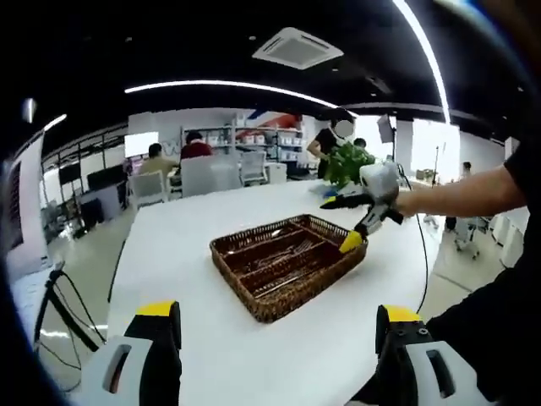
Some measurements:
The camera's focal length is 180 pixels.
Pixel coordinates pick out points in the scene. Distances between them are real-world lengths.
Question: What's the length of the vector from pixel 230,170 to pixel 363,343? Tell me briefly.
Answer: Roughly 130.9 cm in a straight line.

Question: Between pixel 396,238 and pixel 163,324, what's the distance? Tell me briefly.
Answer: Around 67.6 cm, point to point.

Question: Compare the depth of pixel 259,287 and pixel 219,193. Which is farther? Answer in a sentence.
Answer: I think pixel 219,193.

Question: Give me the direct distance from pixel 217,357 to pixel 219,193. Tell me briefly.
Answer: About 107.4 cm, straight-line.

Question: camera to pixel 396,238 distance pls
Answer in a sentence.
Answer: The depth is 54.5 cm.

Question: Which is the closer of the two, pixel 217,357 or pixel 230,170? Answer in a sentence.
Answer: Pixel 217,357 is nearer.

